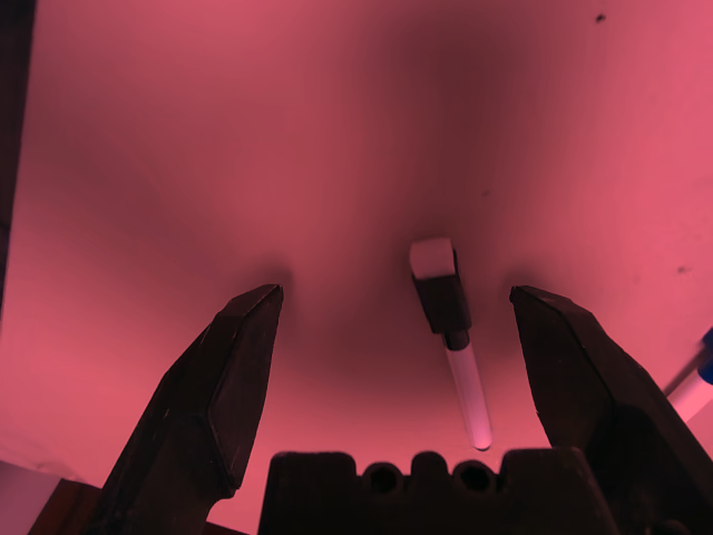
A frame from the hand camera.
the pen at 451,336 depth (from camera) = 13.7 centimeters
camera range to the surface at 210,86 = 9.5 centimeters
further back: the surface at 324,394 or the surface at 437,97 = The surface at 324,394
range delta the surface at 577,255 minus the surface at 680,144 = 2.2 centimeters
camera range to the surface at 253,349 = 10.0 centimeters
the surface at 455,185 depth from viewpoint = 10.5 centimeters
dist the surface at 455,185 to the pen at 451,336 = 5.3 centimeters
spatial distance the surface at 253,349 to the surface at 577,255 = 8.6 centimeters
